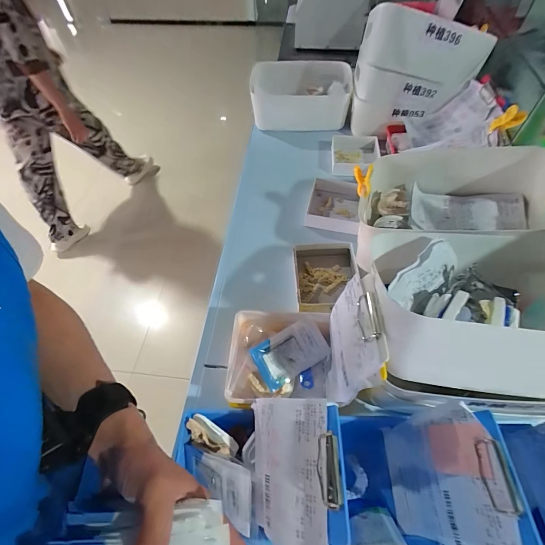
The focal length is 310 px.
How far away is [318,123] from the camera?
747 mm

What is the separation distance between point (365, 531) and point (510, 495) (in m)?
0.185

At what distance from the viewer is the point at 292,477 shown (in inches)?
13.77

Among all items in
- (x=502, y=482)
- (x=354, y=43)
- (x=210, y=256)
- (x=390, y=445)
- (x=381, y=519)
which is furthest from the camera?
(x=210, y=256)

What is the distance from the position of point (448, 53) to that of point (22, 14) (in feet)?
3.733

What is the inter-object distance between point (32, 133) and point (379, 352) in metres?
1.472

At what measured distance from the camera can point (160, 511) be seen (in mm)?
227

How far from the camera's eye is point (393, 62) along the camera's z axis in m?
0.546

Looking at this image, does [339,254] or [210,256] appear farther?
[210,256]

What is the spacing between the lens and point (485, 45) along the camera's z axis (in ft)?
1.778

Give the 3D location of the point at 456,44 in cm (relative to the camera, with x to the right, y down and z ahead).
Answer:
(31.4, -39.0, 53.0)

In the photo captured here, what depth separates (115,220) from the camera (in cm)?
171.7

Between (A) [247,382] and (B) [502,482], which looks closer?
(B) [502,482]

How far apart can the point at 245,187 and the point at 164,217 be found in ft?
2.175

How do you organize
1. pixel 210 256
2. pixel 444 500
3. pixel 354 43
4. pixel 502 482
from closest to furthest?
pixel 502 482
pixel 444 500
pixel 354 43
pixel 210 256

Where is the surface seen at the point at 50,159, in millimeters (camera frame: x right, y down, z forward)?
(-924, -470, 1291)

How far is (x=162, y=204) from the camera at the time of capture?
67.34 inches

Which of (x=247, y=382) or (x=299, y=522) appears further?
(x=247, y=382)

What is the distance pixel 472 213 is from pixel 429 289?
20.6 cm

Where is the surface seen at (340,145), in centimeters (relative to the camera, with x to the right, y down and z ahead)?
(16.6, -31.2, 76.2)

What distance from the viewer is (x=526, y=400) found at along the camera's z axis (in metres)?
0.347

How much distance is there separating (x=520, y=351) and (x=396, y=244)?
7.85 inches

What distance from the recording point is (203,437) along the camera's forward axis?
46.0 cm
